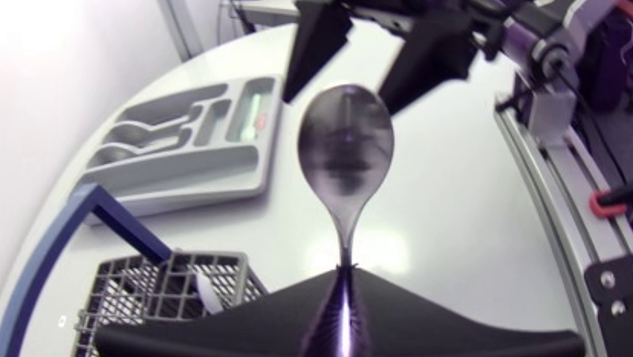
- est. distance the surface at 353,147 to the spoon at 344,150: 3 mm
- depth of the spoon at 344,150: 99 mm
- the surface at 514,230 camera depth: 311 mm
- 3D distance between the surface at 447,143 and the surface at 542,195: 150 mm
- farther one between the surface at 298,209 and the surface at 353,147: The surface at 298,209
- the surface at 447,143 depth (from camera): 423 mm
